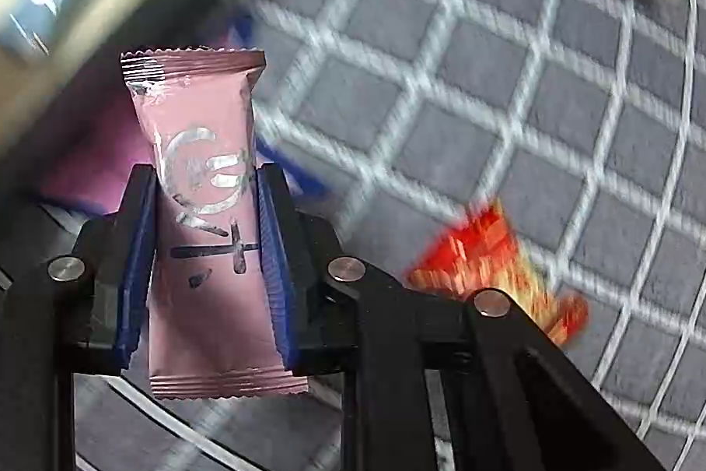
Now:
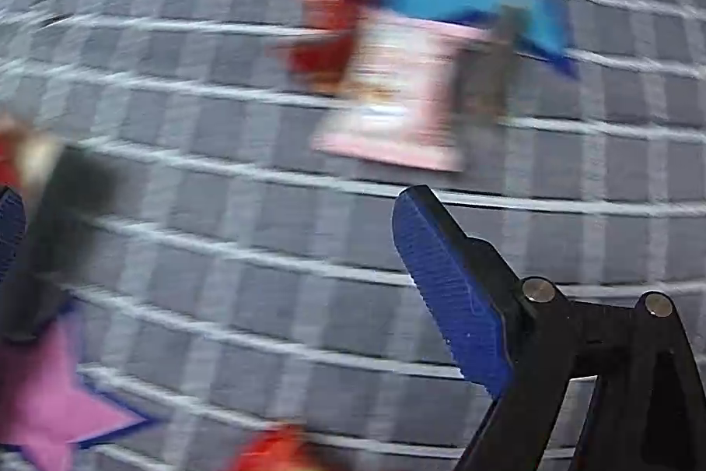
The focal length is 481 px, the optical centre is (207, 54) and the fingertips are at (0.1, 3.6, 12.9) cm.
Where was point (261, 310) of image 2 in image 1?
[470, 68]
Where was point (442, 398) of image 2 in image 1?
[624, 226]
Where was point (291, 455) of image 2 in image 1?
[490, 248]
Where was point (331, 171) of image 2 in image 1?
out of view
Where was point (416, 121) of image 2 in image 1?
out of view
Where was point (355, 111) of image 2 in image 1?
out of view
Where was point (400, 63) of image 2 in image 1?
out of view
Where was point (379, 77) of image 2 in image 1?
out of view
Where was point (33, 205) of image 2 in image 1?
out of view
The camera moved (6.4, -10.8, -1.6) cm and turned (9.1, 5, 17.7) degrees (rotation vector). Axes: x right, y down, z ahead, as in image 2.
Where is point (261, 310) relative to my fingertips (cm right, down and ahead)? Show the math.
In image 1: (470, 68)
Lens distortion: too large to triangulate
Depth by eye ≈ 18.8 cm
Right of the camera ≈ 2.3 cm
Down from the camera ≈ 11.2 cm
Offset = (right, down, depth) - fingertips = (2.3, 11.2, 18.8) - (0.1, 3.6, 12.9) = (2.2, 7.6, 5.9) cm
If I closed now, would that point be between the fingertips? no
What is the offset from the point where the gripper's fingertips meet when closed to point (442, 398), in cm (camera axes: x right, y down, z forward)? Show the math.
In image 1: (624, 226)
Lens distortion: too large to triangulate
Depth by eye ≈ 14.5 cm
Right of the camera ≈ 9.8 cm
Down from the camera ≈ 14.4 cm
Offset = (right, down, depth) - fingertips = (9.8, 14.4, 14.5) - (0.1, 3.6, 12.9) = (9.7, 10.8, 1.6) cm
If I closed now, would that point be between the fingertips? no
